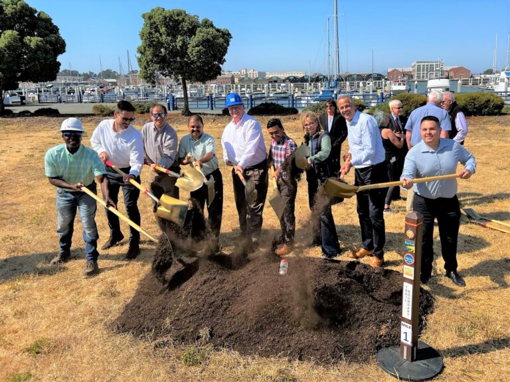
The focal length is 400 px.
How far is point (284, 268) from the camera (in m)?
3.938
